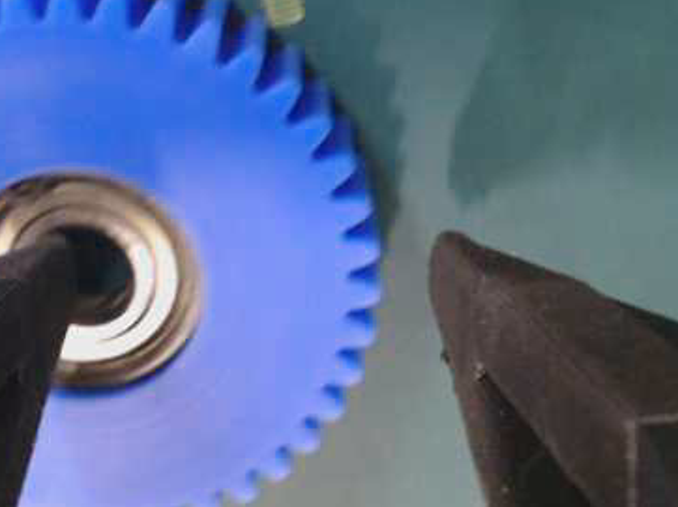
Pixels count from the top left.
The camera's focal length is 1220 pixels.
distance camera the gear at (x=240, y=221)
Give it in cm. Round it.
17
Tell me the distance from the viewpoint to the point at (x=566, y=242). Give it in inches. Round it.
7
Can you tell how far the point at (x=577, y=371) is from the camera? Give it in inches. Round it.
4
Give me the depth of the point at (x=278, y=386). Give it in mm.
175
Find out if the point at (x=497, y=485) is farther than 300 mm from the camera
No
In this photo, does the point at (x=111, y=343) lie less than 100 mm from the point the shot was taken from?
No
